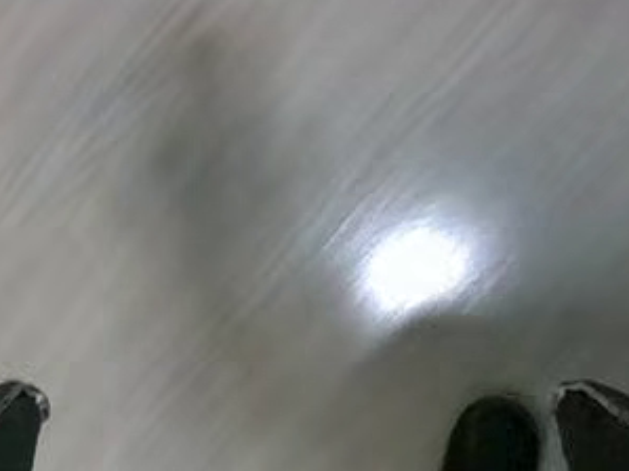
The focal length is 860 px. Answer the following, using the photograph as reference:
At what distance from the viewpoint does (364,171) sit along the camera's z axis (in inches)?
24.89

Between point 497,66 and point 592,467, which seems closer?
point 592,467

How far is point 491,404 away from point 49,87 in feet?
1.309

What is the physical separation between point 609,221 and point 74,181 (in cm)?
38.9

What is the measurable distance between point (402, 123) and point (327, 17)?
0.092 metres

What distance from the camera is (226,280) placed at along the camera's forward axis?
2.078 ft

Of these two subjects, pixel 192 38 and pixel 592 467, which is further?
pixel 192 38

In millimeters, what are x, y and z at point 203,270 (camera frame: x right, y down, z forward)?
(-83, 26, 633)

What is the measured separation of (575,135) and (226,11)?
263 millimetres

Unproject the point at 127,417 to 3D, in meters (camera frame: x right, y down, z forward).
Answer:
(-0.142, 0.138, 0.637)

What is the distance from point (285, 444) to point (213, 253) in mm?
154

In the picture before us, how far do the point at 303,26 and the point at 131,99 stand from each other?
0.136 meters

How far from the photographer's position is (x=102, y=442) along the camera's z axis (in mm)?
638

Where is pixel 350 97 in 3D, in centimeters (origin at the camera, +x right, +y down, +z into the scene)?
(2.5, -9.7, 63.2)

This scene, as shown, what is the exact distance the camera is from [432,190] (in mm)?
633

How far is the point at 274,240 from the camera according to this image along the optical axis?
2.078 ft

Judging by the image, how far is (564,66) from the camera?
630 millimetres

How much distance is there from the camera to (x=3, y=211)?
0.633 metres

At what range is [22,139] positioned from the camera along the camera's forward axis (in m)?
0.636

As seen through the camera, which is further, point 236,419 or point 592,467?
point 236,419

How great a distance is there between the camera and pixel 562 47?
629 millimetres
